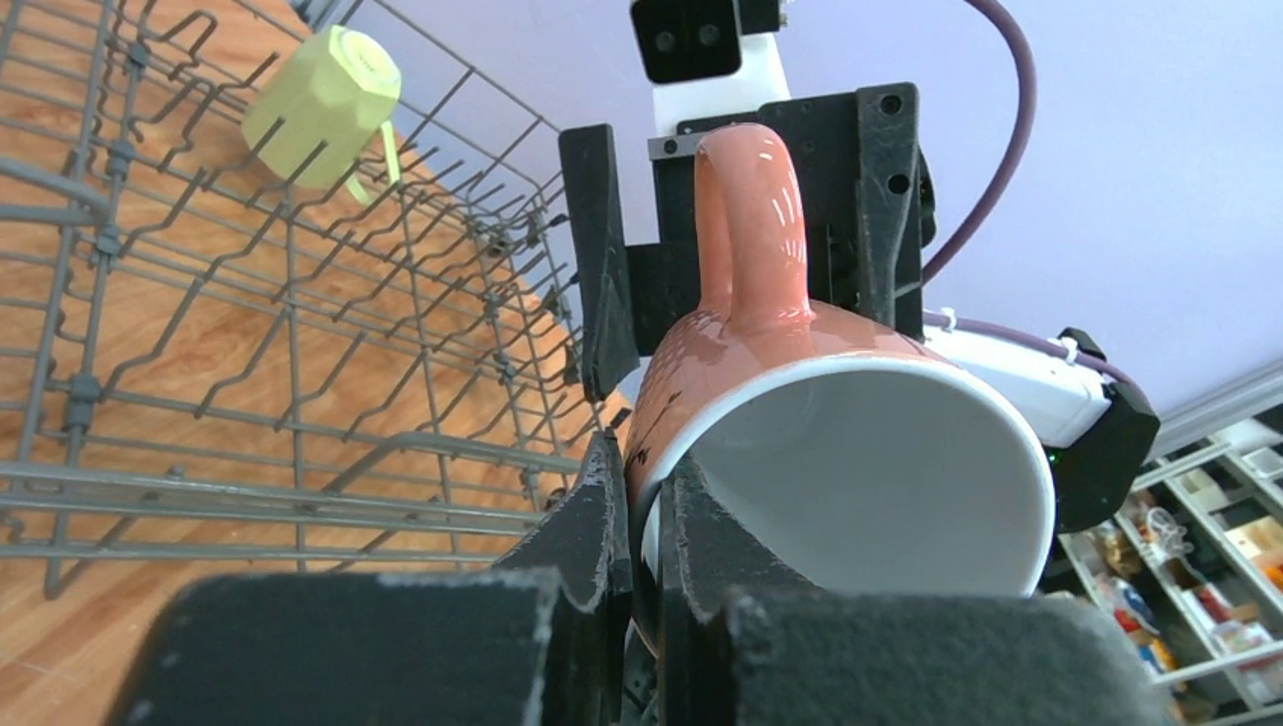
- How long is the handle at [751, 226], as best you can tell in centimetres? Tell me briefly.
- I make the handle at [751, 226] about 3.9cm.
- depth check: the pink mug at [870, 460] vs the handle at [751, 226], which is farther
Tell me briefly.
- I'd go with the pink mug.
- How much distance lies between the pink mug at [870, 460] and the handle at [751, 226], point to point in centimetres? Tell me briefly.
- 7.0cm
